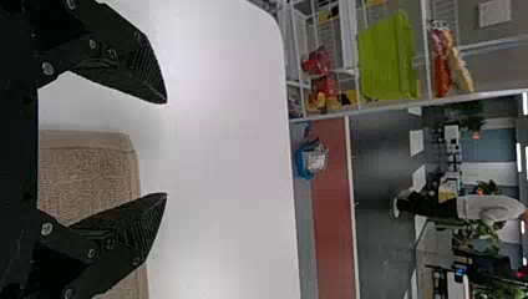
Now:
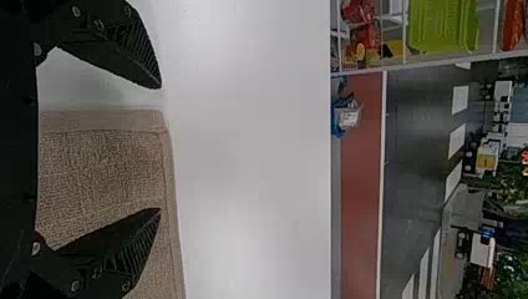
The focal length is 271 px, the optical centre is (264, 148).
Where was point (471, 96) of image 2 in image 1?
[425, 139]
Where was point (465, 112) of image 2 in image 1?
[422, 154]
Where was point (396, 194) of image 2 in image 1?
[369, 236]
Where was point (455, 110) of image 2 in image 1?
[413, 152]
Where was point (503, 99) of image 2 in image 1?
[453, 141]
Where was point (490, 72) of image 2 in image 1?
[438, 118]
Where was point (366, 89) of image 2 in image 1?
[331, 133]
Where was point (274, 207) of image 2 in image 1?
[240, 235]
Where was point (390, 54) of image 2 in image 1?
[348, 102]
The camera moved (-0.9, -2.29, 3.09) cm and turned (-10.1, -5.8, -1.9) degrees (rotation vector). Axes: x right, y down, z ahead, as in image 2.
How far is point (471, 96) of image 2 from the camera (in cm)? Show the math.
In image 1: (425, 139)
Lens distortion: small
Corrected for the turn = (425, 139) rotated by (10.1, 5.8, 1.9) degrees = (470, 94)
Parallax in y = 94 - 96 = -2 px, too small to triangulate
Depth by eye ≈ 704.3 cm
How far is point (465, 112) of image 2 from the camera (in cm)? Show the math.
In image 1: (422, 154)
Lens distortion: small
Corrected for the turn = (422, 154) rotated by (10.1, 5.8, 1.9) degrees = (464, 111)
Parallax in x = 464 - 465 = -1 px, too small to triangulate
Depth by eye ≈ 654.4 cm
